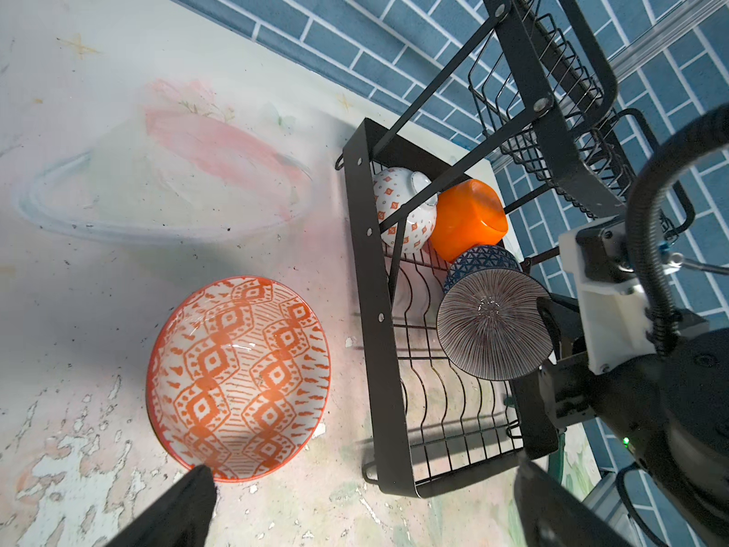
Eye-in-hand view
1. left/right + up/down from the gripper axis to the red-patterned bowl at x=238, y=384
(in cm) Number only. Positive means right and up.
[-9.1, -7.1]
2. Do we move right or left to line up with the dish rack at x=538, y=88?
right
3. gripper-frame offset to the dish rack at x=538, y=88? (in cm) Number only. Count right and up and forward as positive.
[12.6, 11.4, 18.8]
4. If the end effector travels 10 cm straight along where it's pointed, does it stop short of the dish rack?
Yes
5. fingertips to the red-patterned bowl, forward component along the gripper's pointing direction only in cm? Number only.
12.1
